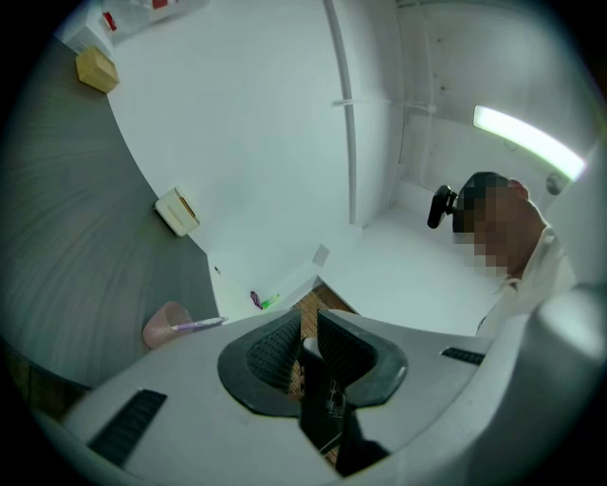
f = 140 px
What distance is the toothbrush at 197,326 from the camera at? 8.0 in
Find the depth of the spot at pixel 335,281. 51.2 in
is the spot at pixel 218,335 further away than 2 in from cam yes
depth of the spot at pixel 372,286 47.2 in
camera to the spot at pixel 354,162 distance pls 40.8 in
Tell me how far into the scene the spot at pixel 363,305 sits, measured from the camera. 43.7 in
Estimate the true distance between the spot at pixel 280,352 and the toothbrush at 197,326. 9.2 in
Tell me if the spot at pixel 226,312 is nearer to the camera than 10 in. no
